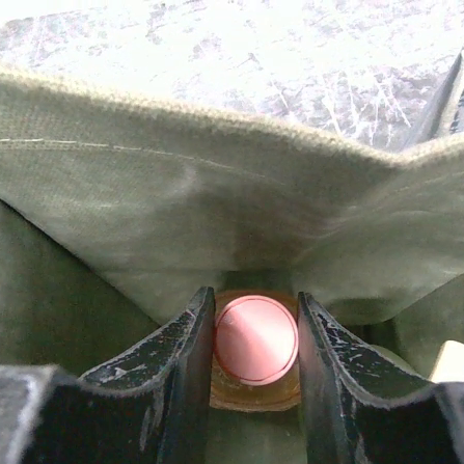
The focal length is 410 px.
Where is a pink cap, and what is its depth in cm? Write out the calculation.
Location: (256, 339)
Opposite edges: (255, 296), (255, 385)
Span in pixels = 385 - 296 = 89 px
Actual span: about 2.8 cm
Depth = focal length * actual span / span in pixels = 410 * 2.8 / 89 = 12.9 cm
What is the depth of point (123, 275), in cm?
19.0
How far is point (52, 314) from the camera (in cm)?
14.0
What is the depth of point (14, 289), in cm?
11.7
